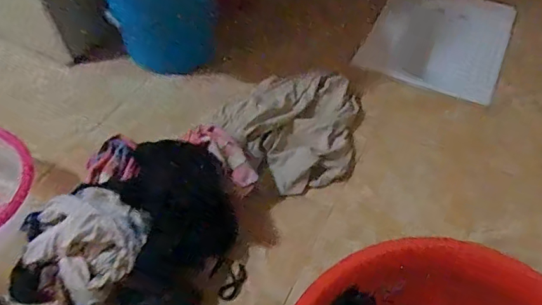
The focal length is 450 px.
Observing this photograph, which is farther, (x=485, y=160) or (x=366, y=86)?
(x=366, y=86)

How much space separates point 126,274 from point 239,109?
45.7cm

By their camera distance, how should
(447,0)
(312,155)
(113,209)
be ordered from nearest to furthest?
(113,209) < (312,155) < (447,0)

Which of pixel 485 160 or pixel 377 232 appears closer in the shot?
pixel 377 232

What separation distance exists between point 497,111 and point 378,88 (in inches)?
13.06

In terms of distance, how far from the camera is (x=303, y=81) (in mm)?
1199

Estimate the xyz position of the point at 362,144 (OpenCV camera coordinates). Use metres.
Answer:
(0.229, -0.017, 1.115)

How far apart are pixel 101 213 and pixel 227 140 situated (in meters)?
0.301

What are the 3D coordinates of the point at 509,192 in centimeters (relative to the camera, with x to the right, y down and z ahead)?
(57.4, 9.5, 102.7)

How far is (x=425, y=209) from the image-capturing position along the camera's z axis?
0.997 meters

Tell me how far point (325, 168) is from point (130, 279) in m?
0.468

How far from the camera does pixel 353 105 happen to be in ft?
3.914

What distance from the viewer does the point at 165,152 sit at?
3.188 ft

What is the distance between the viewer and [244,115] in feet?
3.588

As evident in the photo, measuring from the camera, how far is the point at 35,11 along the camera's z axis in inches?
48.13

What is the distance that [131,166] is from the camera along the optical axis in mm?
956

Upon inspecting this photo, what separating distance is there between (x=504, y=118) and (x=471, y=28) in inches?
16.08

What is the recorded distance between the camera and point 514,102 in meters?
1.184

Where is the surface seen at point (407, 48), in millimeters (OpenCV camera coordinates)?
(448, -333, 1478)

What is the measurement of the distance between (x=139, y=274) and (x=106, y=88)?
0.574m

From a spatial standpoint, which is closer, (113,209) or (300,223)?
(113,209)

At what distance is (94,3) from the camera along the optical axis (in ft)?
4.025

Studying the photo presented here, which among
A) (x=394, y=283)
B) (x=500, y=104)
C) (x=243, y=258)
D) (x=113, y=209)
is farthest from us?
(x=500, y=104)
